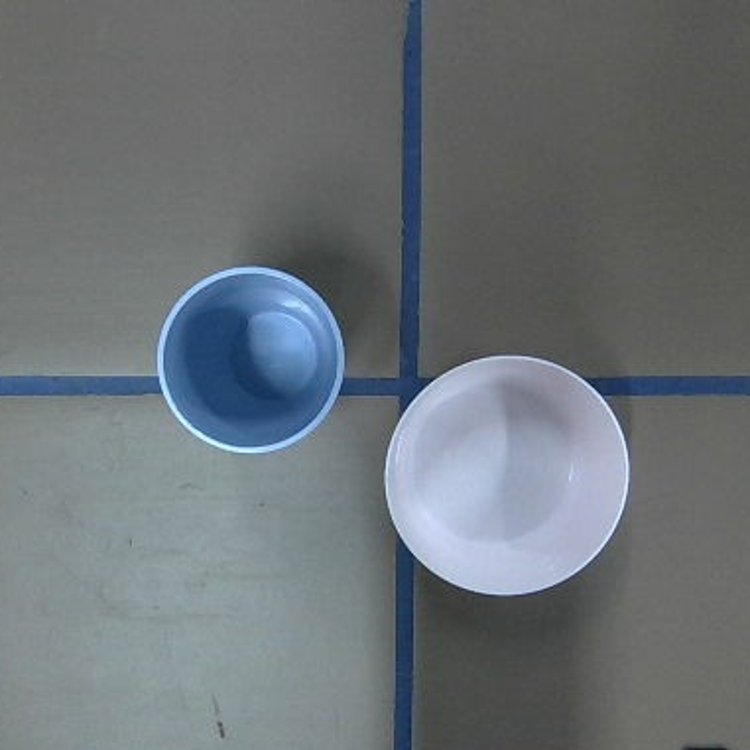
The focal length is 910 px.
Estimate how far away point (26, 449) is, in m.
0.495
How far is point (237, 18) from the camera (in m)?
0.464
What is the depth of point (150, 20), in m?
0.465
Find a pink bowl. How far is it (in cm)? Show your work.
Location: (508, 475)
Endpoints: (384, 476), (628, 476)
Span in pixels = 628 - 384 = 244 px
Physical span ≈ 11.9 cm
Distance = focal length × physical span / span in pixels = 910 × 11.9 / 244 = 44.4 cm
